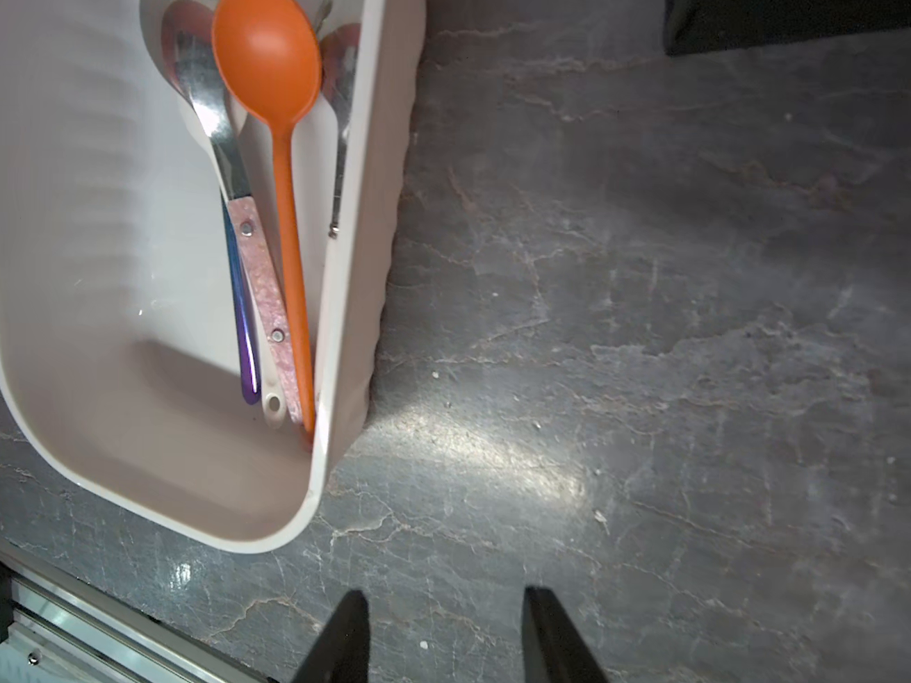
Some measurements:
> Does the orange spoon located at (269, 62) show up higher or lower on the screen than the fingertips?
Higher.
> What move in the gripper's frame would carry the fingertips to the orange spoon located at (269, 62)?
6.9 centimetres to the left, 10.2 centimetres up, 14.6 centimetres forward.
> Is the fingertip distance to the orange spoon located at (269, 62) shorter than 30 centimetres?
Yes.
